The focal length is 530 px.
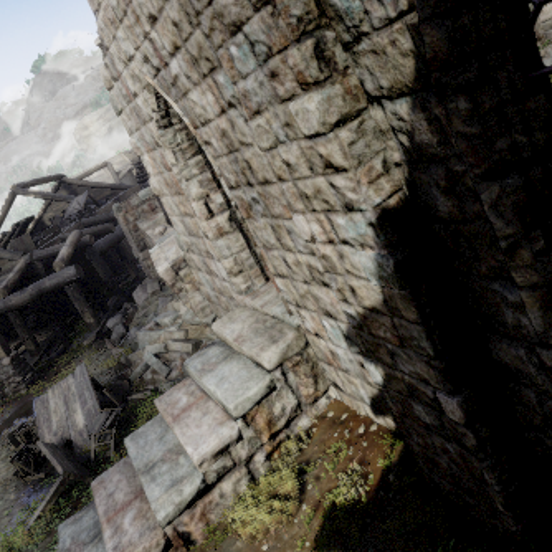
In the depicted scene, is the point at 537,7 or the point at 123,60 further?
the point at 123,60

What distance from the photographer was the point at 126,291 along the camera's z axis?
21714 millimetres

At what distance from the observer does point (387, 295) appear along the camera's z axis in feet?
14.3

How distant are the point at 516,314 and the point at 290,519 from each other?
4.42 m

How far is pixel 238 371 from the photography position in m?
8.43

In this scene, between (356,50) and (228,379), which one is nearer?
(356,50)

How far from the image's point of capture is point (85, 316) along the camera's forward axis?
18852 mm

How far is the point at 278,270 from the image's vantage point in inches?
296

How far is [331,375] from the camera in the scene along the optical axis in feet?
26.4

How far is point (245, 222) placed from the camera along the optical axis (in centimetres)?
759

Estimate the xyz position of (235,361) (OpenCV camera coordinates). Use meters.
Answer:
(-0.65, 1.30, 8.79)

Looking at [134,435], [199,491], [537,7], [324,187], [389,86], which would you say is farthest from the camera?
[134,435]

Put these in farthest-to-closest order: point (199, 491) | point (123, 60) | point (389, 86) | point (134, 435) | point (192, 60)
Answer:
point (134, 435), point (123, 60), point (199, 491), point (192, 60), point (389, 86)

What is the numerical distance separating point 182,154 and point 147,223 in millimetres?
7818

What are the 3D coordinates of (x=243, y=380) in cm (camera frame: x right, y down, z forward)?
(-47, 147, 808)

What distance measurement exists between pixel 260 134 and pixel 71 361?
14.5 meters

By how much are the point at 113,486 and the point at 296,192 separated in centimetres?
639

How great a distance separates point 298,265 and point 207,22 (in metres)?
3.30

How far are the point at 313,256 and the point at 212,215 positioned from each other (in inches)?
142

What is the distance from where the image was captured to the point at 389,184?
3911 mm

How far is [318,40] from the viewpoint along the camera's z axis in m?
3.53

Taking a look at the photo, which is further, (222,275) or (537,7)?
(222,275)

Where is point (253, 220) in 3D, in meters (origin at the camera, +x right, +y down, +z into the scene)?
(-0.31, -0.80, 7.26)
